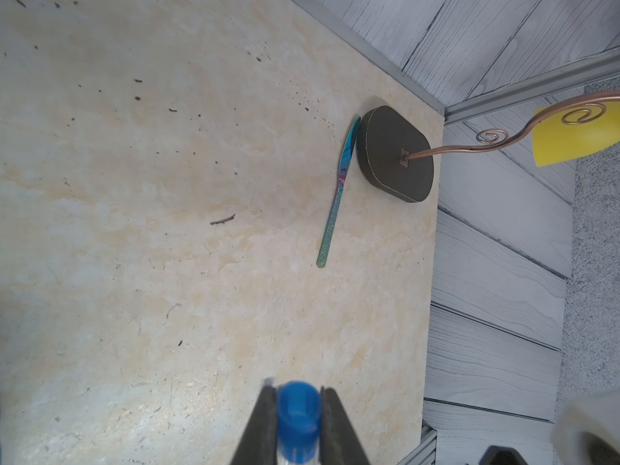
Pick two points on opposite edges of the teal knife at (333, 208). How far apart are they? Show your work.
True size ≈ 21.8 cm
Edges: (319, 267), (355, 118)
Size in pixels = √((355 − 319)² + (267 − 118)²) = 153 px
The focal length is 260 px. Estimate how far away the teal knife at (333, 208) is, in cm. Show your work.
Depth = focal length × true size / size in pixels = 260 × 21.8 / 153 = 37.0 cm
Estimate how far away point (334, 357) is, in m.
0.404
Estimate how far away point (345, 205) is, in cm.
39.8
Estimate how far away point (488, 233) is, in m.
0.572
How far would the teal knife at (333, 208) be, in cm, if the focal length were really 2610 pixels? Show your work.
Depth = focal length × true size / size in pixels = 2610 × 21.8 / 153 = 371.9 cm
